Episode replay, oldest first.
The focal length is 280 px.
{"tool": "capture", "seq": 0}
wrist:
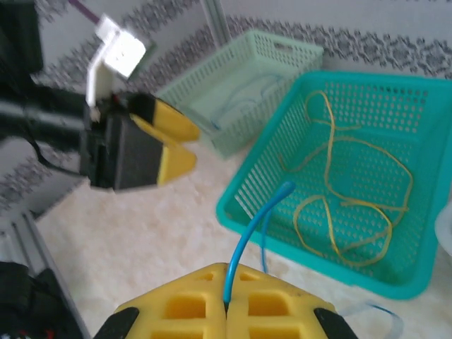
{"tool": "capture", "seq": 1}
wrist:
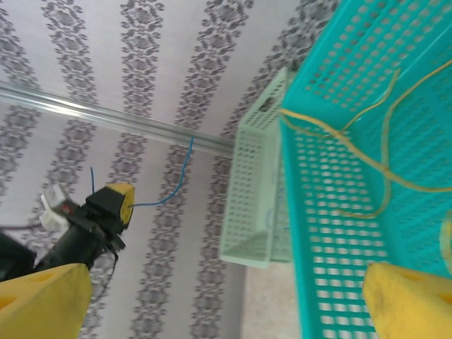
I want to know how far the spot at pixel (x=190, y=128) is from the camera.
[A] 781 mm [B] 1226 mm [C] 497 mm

[A] 781 mm

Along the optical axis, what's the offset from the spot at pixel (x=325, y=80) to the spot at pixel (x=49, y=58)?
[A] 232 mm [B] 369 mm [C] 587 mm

[A] 232 mm

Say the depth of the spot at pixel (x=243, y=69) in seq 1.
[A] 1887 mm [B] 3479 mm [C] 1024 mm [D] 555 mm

[D] 555 mm

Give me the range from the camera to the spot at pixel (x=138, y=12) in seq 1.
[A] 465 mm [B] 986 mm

[A] 465 mm

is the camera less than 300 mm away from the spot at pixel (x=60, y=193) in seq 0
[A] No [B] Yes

[A] No

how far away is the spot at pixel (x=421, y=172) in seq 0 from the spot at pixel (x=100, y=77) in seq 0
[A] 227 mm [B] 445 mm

[B] 445 mm

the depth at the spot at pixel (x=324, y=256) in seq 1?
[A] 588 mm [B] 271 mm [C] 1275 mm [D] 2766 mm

[B] 271 mm

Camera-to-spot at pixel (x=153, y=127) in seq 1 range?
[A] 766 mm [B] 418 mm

[A] 766 mm

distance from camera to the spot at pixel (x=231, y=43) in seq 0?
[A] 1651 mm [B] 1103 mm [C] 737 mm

[C] 737 mm

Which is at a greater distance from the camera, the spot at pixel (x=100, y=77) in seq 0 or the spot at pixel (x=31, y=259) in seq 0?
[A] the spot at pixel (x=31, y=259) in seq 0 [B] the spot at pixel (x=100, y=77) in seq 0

[A] the spot at pixel (x=31, y=259) in seq 0

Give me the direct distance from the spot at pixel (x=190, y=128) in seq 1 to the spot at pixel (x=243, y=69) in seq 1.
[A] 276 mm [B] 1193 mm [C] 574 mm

[A] 276 mm

